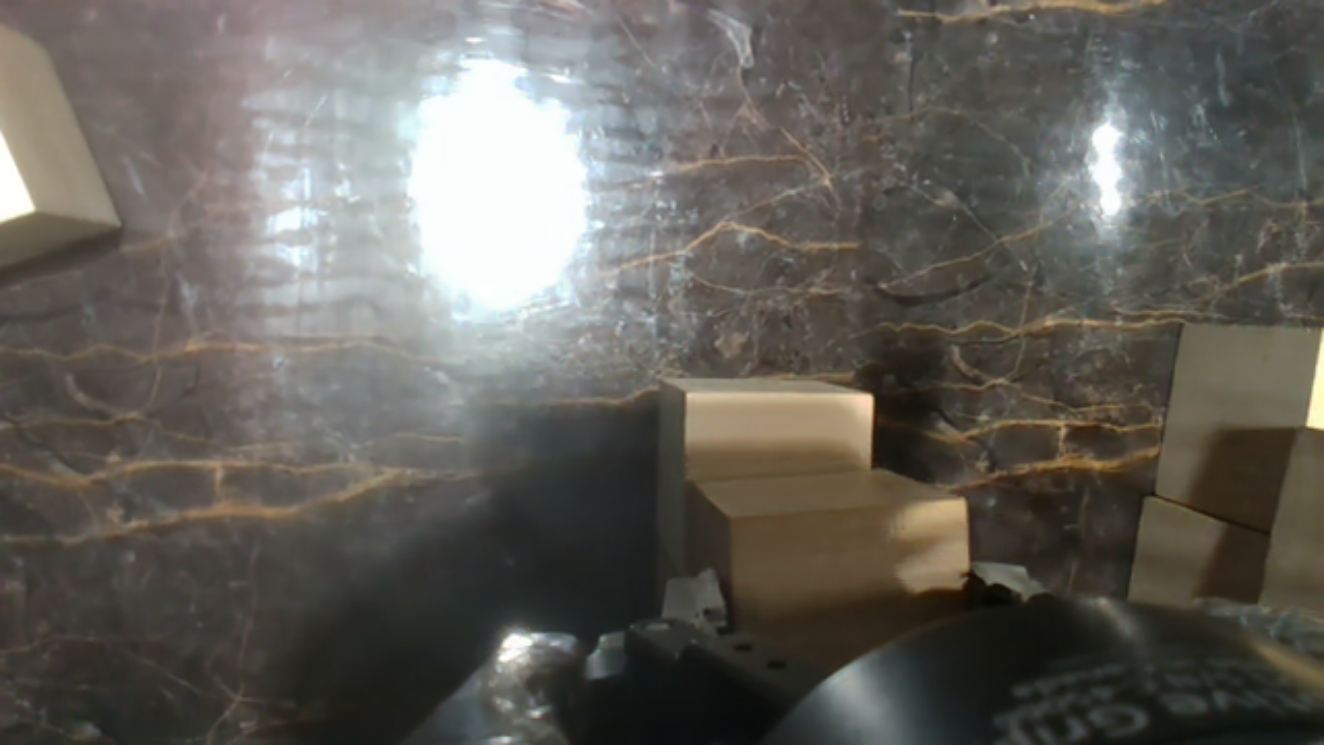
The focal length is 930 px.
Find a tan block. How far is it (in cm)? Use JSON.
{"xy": [834, 549], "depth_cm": 18.0}
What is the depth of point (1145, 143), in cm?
30.4
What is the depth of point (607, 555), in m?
0.285
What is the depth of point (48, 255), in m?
0.252
